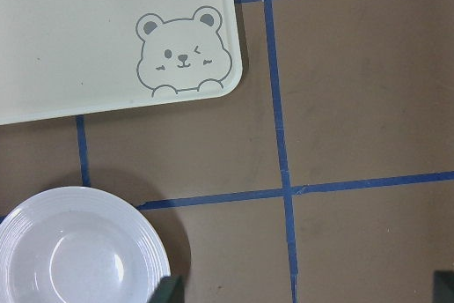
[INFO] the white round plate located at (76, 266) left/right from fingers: left 25.6cm
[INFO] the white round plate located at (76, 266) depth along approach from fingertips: 32.6cm
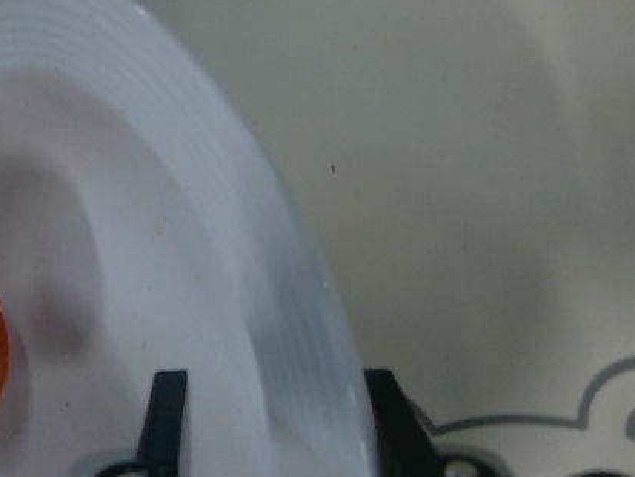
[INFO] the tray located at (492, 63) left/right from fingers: right 5.2cm
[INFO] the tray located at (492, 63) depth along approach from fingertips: 1.4cm
